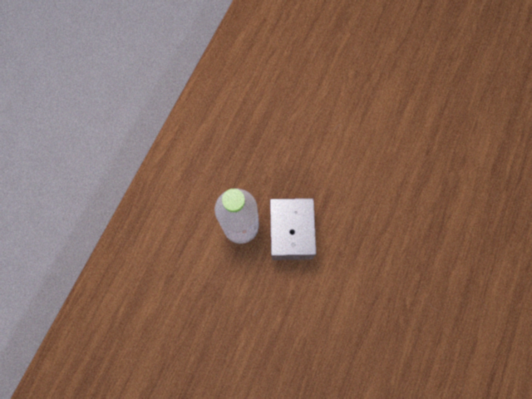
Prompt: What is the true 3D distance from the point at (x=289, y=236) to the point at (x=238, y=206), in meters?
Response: 0.13

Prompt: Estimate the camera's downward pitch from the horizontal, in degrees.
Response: 74

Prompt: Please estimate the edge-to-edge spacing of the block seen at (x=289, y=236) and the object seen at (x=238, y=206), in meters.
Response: 0.02

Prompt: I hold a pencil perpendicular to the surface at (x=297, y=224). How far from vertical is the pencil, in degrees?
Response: 0

